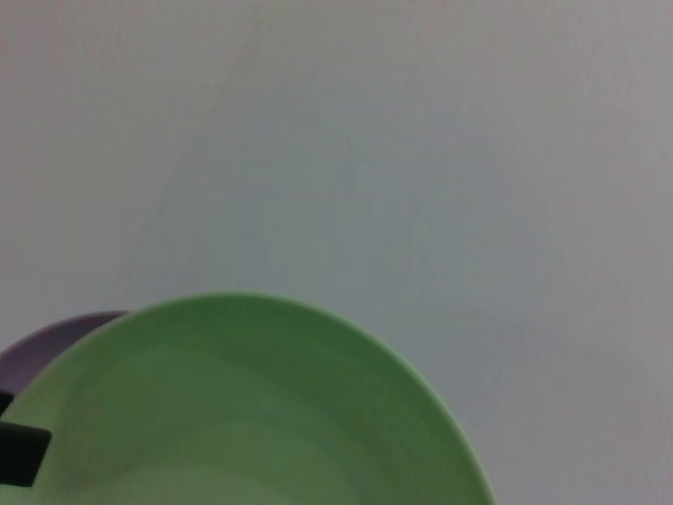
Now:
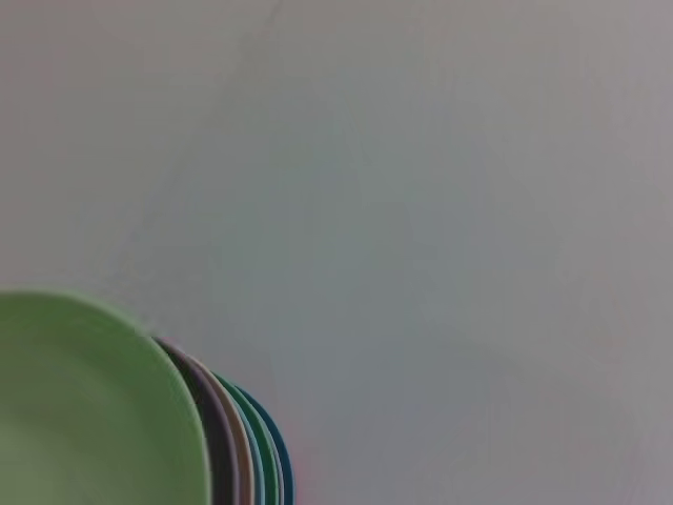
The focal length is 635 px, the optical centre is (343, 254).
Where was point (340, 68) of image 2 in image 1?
[355, 34]
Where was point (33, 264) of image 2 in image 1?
[56, 249]
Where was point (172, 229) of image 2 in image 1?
[194, 208]
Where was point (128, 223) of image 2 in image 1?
[149, 204]
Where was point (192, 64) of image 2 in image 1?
[204, 36]
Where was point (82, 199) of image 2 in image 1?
[101, 181]
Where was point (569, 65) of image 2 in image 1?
[593, 20]
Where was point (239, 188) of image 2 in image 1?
[258, 164]
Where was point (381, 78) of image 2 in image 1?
[398, 42]
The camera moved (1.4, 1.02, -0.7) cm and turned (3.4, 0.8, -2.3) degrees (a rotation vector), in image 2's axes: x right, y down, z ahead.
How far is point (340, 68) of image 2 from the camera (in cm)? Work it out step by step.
Match in image 1: (355, 34)
Lens distortion: small
Corrected for the turn = (355, 34) rotated by (-3.4, -0.8, 2.3) degrees = (354, 76)
Disparity in x = 354 - 340 = 14 px
Pixels from centre = 354 - 343 = 11 px
Depth = (focal length * move right - pixels from centre * move ahead) / disparity = (635 * 1.4 - 11 * (-0.7)) / 14 = (889 - (-7.7)) / 14 = 896.7 / 14 = 64.0 cm
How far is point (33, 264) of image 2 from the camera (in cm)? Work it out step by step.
Match in image 1: (56, 249)
Lens distortion: small
Corrected for the turn = (56, 249) rotated by (-3.4, -0.8, 2.3) degrees = (45, 275)
Disparity in x = 45 - 33 = 12 px
Pixels from centre = 45 - 343 = -298 px
Depth = (focal length * move right - pixels from centre * move ahead) / disparity = (635 * 1.4 - (-298) * (-0.7)) / 12 = (889 - 208.6) / 12 = 680.4 / 12 = 56.7 cm
